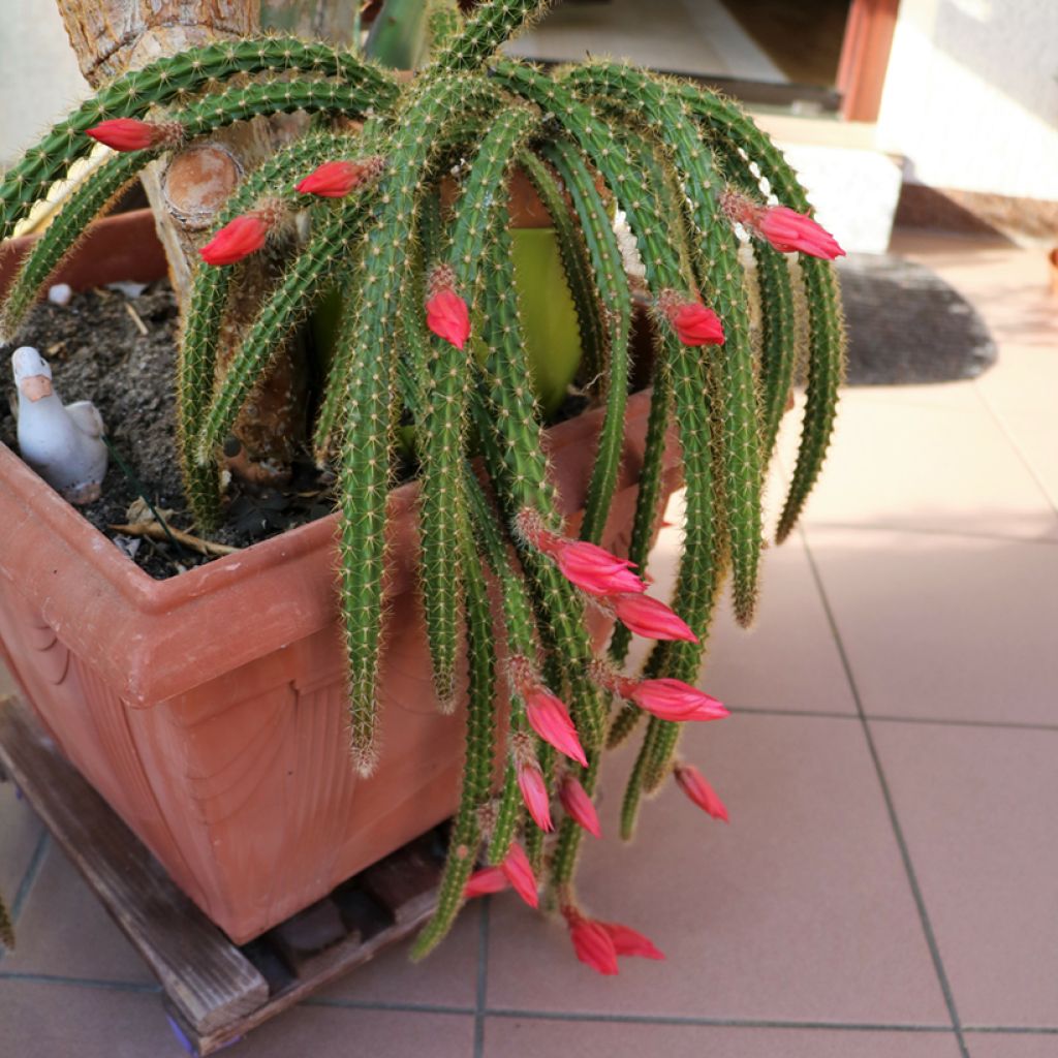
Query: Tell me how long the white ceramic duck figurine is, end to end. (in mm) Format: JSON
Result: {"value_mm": 102}
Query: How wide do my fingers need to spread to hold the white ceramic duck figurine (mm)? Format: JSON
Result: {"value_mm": 53}
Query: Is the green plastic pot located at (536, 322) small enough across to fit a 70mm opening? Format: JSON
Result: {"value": false}
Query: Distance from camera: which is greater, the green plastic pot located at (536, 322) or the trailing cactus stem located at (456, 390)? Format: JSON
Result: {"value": "green plastic pot"}
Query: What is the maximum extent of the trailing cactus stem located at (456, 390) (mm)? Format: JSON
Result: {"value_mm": 302}
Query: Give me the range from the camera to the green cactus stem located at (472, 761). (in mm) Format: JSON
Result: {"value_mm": 970}
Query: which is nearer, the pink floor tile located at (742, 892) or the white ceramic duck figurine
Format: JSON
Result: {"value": "white ceramic duck figurine"}
